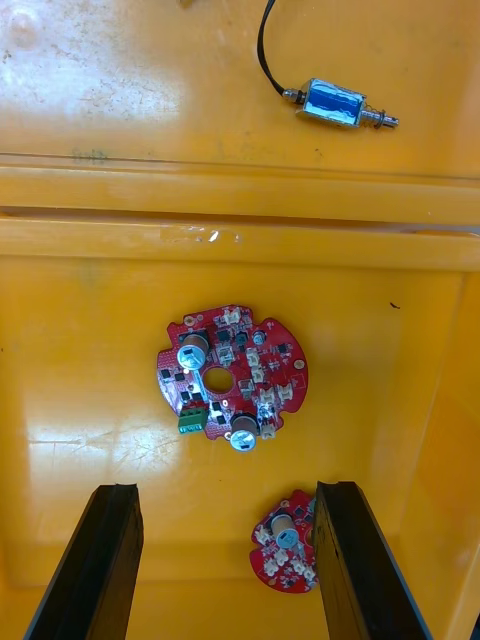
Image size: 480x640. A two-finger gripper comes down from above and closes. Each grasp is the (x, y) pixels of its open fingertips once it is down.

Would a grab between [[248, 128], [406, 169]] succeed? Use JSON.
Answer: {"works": false, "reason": "misses"}

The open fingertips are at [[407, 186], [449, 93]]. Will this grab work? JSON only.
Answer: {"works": false, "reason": "misses"}

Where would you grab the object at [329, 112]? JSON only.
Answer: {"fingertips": [[327, 148], [351, 70]]}

